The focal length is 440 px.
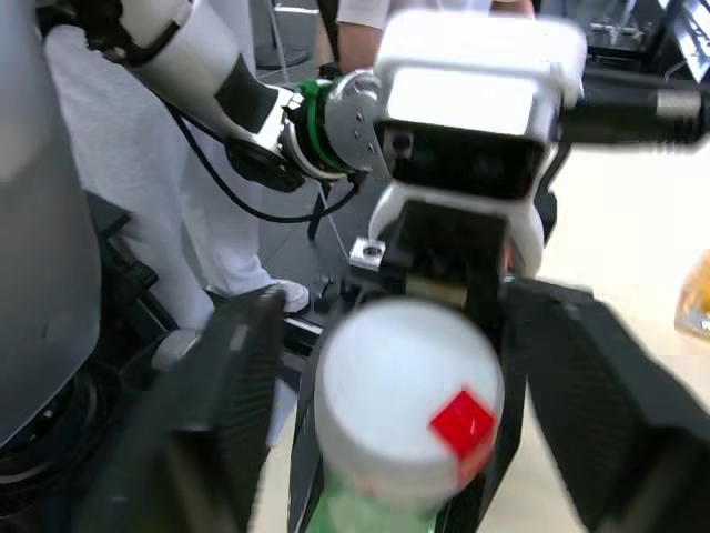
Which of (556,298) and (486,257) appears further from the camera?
(486,257)

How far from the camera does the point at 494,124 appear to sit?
0.320ft

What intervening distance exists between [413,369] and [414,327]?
0.038 ft

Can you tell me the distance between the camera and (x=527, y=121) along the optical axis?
95 mm

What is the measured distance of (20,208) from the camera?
232 mm

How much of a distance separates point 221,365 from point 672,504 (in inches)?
2.74

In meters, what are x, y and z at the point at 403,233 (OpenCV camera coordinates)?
(0.015, -0.009, 0.137)

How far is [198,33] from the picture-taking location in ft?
0.878

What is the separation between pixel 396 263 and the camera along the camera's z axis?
0.436 feet

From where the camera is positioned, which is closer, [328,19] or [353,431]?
[353,431]

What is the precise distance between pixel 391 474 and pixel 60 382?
328 millimetres

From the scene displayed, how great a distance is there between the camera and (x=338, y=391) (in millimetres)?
89

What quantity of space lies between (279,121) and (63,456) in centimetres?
29.5

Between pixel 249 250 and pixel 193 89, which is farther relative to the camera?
pixel 249 250

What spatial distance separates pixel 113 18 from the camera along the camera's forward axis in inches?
9.61

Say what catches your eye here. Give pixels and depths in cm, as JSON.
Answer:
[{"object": "cap", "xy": [405, 390], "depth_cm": 8.7}]

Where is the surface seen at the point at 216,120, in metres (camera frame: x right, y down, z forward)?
(-0.097, -0.102, 0.308)

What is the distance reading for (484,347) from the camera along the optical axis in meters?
0.096
